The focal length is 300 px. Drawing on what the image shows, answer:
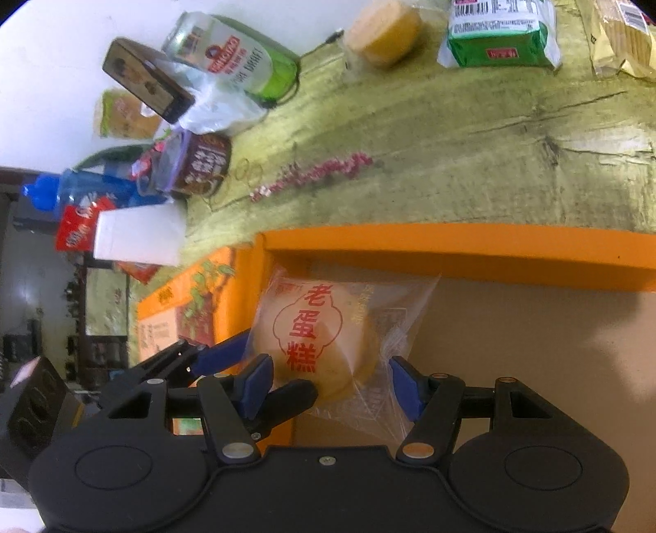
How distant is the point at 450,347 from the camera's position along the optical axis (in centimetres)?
18.5

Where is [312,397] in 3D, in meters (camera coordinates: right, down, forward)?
(-0.008, 0.052, 0.139)

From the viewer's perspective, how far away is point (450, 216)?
192mm

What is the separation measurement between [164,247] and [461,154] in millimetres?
462

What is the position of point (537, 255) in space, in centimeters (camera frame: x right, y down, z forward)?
(9.1, -1.5, 11.2)

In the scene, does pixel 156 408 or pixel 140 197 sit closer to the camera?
pixel 156 408

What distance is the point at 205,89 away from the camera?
29.8 centimetres

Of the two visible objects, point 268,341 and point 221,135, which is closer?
point 268,341

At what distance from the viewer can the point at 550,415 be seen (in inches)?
2.40

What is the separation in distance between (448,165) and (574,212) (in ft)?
0.308

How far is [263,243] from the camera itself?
0.779ft

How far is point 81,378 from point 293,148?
4.718 metres

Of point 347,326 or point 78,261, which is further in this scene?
point 78,261

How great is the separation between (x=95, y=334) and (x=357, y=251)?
51.11 inches

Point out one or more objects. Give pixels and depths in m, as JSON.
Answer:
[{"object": "open orange box", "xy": [451, 245], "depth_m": 0.141}]

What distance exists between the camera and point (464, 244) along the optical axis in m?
0.136

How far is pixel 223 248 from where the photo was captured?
0.318m

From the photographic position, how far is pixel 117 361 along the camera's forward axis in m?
3.493
